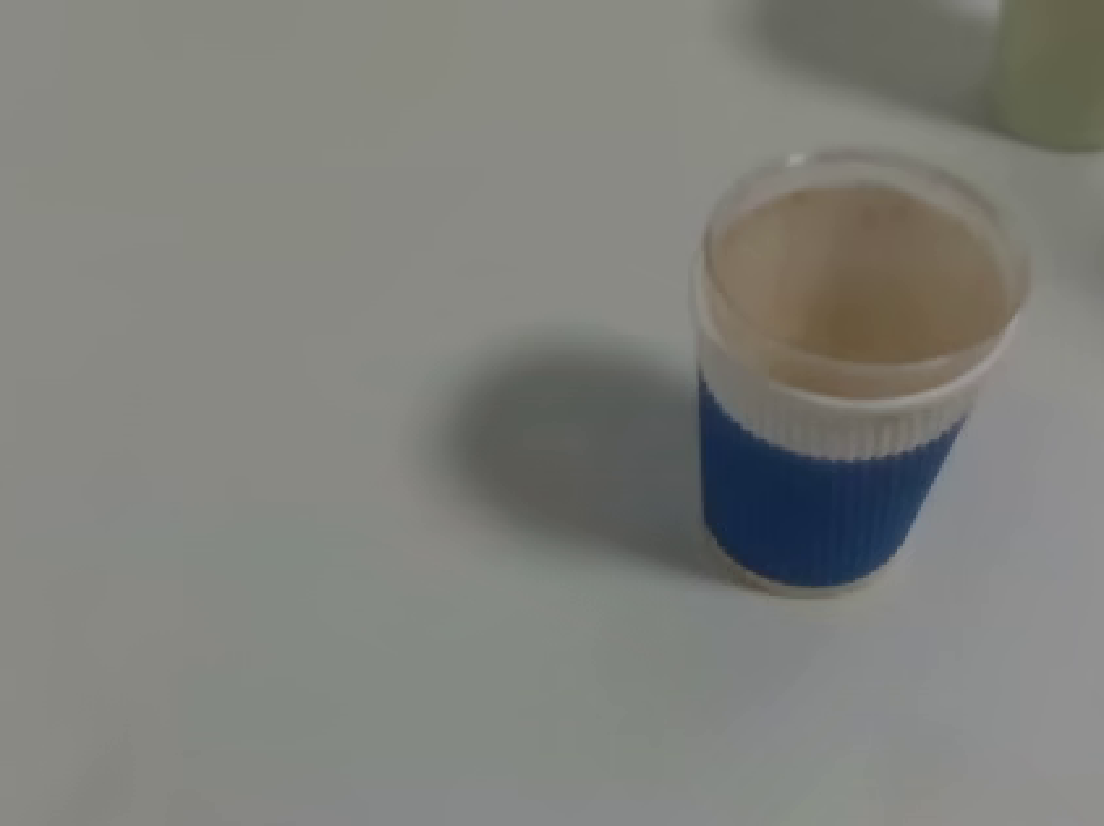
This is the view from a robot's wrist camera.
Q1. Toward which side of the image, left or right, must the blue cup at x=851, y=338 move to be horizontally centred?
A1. Left

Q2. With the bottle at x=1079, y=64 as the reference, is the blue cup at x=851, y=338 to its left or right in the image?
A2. Left

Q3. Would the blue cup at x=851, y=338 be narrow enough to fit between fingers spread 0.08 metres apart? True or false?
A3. True

